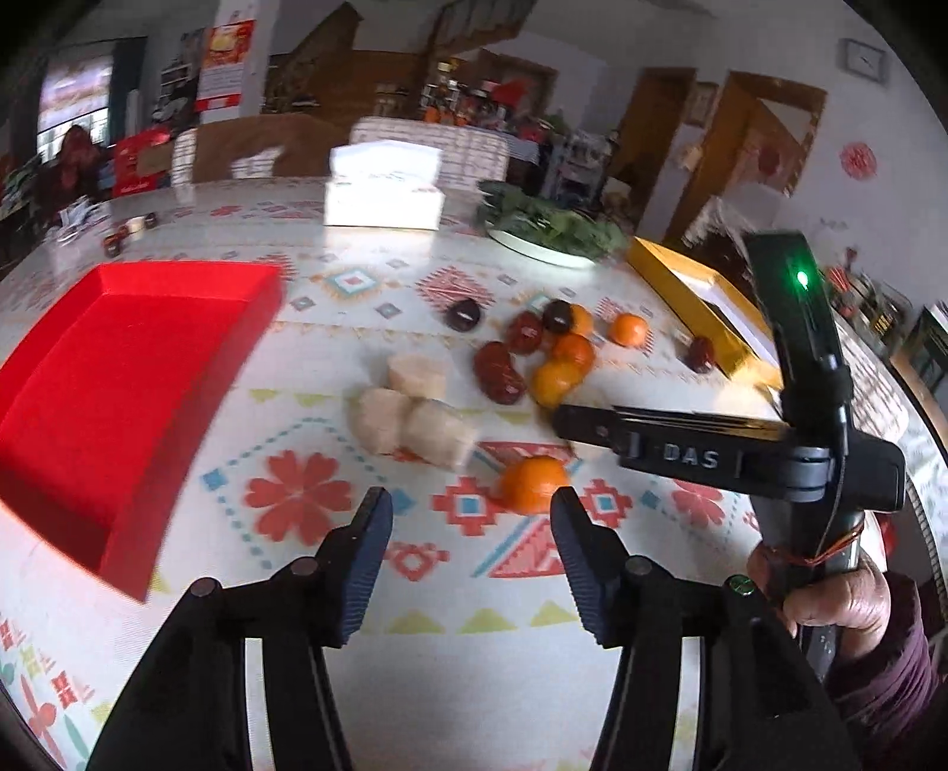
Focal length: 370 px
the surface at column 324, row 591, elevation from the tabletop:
71mm
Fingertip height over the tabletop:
41mm
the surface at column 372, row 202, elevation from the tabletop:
35mm
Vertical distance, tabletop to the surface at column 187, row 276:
24mm
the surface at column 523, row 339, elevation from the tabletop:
21mm
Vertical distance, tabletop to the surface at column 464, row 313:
19mm
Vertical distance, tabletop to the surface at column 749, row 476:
96mm
